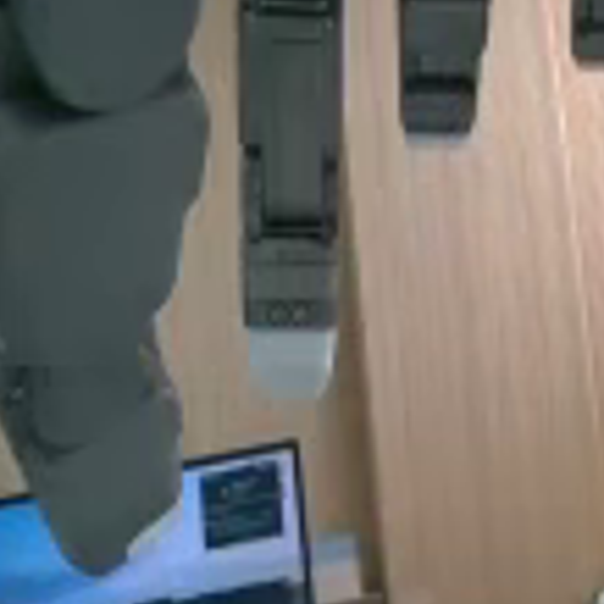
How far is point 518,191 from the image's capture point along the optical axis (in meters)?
2.745

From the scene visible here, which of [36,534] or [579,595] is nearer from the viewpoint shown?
[36,534]

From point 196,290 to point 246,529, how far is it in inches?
70.71

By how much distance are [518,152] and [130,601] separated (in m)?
2.123

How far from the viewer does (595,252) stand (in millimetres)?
2804

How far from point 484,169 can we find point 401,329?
553 mm

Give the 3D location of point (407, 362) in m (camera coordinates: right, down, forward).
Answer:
(0.370, 0.160, 2.632)

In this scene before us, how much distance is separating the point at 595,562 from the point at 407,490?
2.447 feet

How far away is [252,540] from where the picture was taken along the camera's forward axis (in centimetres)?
104.9

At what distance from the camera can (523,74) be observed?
9.144 ft

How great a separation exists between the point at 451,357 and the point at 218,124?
106.7 cm

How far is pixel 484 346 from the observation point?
2.673 metres

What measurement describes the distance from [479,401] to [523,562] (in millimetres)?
459

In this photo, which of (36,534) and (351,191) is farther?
(351,191)

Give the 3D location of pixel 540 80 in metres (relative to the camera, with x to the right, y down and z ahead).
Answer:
(0.901, -0.635, 2.794)

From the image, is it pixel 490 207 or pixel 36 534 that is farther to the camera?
pixel 490 207

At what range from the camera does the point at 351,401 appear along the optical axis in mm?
2803

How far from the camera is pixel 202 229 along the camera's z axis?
2.827 metres

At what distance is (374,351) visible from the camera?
2623 mm

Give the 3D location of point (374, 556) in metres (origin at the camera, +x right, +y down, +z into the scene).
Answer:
(0.260, 0.688, 2.700)

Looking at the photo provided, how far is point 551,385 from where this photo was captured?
2.693 m
